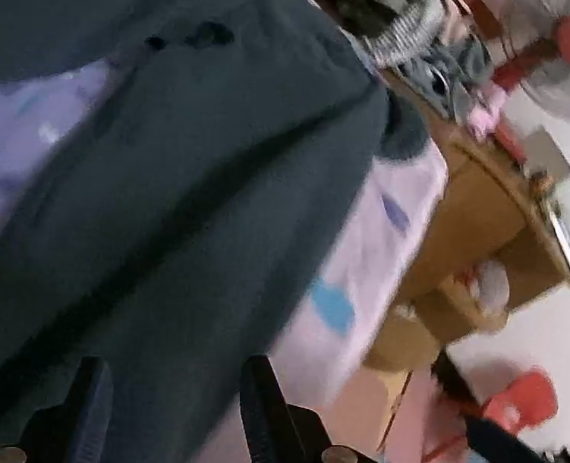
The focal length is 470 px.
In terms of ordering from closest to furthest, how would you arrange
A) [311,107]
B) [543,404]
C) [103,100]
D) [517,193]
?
[103,100] < [311,107] < [517,193] < [543,404]

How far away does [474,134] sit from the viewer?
1.006 metres

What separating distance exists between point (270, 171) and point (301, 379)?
134 mm

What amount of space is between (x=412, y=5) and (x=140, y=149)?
2.233 feet

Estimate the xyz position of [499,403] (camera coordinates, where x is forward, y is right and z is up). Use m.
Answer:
(1.655, 0.894, -0.656)

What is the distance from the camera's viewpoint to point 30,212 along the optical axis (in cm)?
19.4

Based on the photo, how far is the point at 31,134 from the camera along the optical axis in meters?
0.220

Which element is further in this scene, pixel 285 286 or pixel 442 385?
pixel 442 385

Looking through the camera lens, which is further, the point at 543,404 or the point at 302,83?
the point at 543,404

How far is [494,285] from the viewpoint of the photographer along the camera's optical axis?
4.725 ft

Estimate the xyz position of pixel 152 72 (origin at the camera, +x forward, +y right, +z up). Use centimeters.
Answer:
(29.3, -8.5, 10.8)

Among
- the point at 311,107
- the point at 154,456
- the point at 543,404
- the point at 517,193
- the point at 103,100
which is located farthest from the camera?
the point at 543,404

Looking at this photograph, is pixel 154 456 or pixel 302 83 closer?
pixel 154 456

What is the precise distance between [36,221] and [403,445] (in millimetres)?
1673

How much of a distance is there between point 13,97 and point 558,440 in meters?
2.288

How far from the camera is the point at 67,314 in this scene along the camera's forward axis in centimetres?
17.8

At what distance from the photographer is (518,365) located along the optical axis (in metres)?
1.727

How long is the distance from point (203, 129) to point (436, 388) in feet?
6.157

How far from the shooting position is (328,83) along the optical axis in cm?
41.8

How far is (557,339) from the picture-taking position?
1593 mm

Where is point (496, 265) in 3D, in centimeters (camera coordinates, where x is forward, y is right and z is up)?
(146.0, 72.1, -10.3)

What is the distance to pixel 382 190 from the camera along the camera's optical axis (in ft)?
1.482

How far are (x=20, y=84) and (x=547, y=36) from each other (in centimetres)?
130.5
